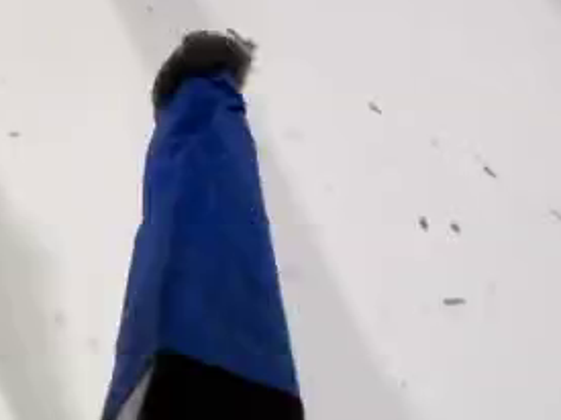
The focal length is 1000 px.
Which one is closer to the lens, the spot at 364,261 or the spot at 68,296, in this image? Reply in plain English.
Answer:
It looks like the spot at 364,261 is nearer.
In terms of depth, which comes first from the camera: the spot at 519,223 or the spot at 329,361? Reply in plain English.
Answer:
Looks like the spot at 519,223.
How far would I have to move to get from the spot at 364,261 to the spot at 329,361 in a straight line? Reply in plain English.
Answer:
Straight line: 0.047 m.
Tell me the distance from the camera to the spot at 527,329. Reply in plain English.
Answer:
Depth: 0.317 m.
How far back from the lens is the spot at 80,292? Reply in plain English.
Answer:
Depth: 0.427 m.
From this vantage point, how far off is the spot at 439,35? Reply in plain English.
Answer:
It's about 0.290 m away.
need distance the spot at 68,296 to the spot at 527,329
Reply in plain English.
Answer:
It comes to 0.203 m.
